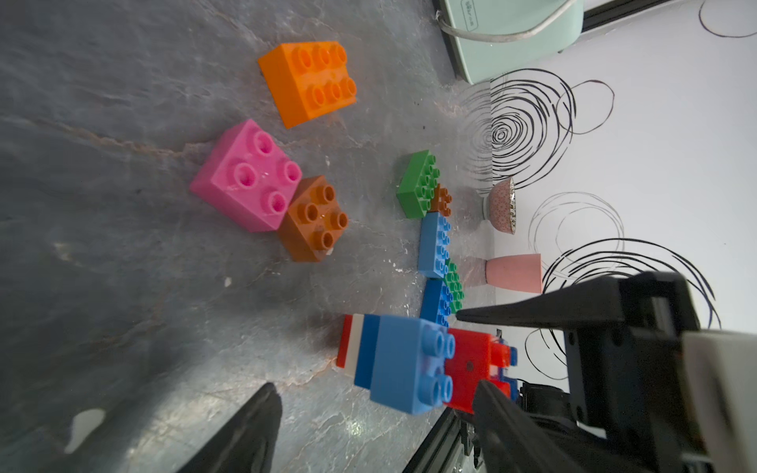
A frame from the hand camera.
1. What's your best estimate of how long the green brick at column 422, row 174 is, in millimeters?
It's about 69 millimeters long.
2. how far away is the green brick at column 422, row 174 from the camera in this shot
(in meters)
Depth: 0.256 meters.
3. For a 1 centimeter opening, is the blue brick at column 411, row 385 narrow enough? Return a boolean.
false
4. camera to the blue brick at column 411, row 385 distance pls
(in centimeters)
About 10.1 centimeters from the camera.
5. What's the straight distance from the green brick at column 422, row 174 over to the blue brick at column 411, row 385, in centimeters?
Around 19.3 centimeters.
